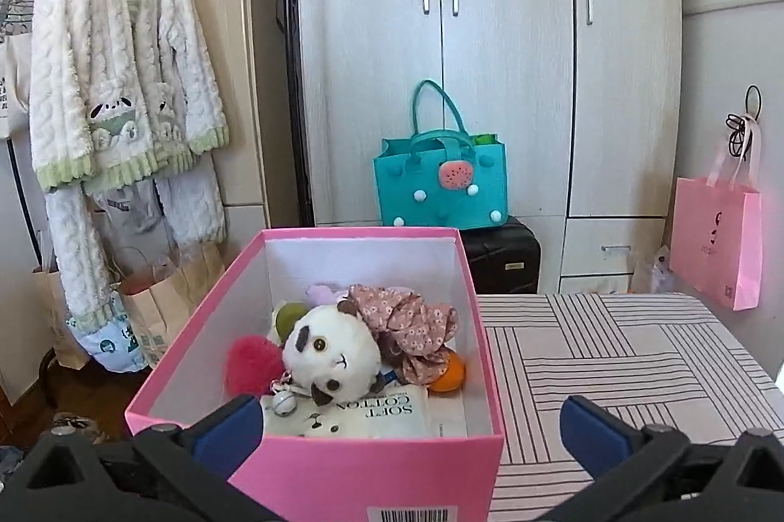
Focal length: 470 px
Input: If objects are stored in an array ordered by image column, with index 0 at the left, which gets index 0: the orange ball at pixel (451,380) or the white panda plush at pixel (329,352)?
Output: the white panda plush
Input: If this photo were mirrored left to right, would the red fluffy ball at pixel (253,366) end up on the left half?
Output: no
Input: Suppose the red fluffy ball at pixel (253,366) is pushed on its left side, camera view. Does it slide toward the orange ball at pixel (451,380)?
Output: yes
